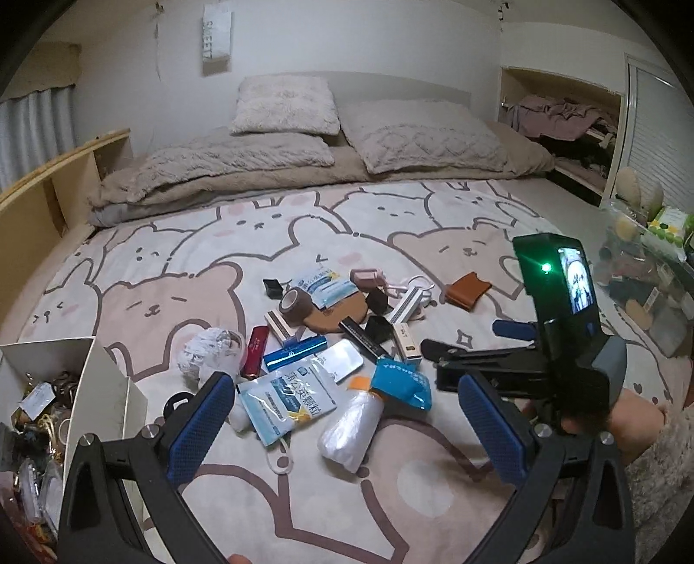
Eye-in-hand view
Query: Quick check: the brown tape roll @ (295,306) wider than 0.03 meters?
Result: yes
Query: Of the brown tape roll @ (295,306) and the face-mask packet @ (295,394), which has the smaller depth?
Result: face-mask packet
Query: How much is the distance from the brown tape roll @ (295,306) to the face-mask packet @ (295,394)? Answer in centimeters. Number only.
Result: 12.2
